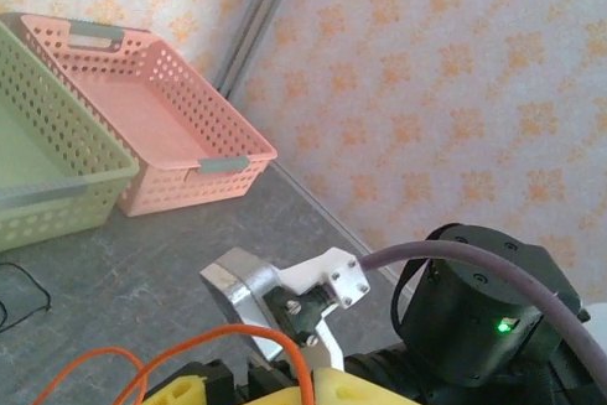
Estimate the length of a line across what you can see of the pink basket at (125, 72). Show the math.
Physical span ≈ 31.6 cm
Edge pixels: (35, 16), (218, 199)
Span in the image = √((218 − 35)² + (199 − 16)²) = 259 px
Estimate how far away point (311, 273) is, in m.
0.204
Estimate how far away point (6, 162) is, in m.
0.496
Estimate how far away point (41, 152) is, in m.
0.532
